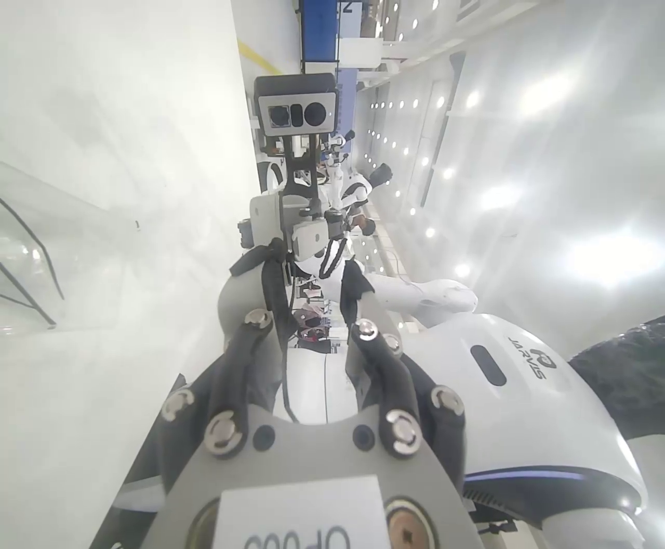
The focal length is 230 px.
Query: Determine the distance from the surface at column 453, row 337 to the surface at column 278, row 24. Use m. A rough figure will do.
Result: I get 4.59 m.
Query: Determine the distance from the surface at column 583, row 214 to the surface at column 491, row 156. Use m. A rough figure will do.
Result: I get 1.76 m.
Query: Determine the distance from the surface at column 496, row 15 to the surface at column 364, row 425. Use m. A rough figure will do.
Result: I get 6.38 m.
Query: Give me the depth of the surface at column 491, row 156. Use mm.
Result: I'd say 4096 mm.
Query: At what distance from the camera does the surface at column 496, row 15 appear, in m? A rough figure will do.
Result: Its depth is about 3.81 m.
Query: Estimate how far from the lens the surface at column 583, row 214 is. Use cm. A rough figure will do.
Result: The depth is 296 cm.
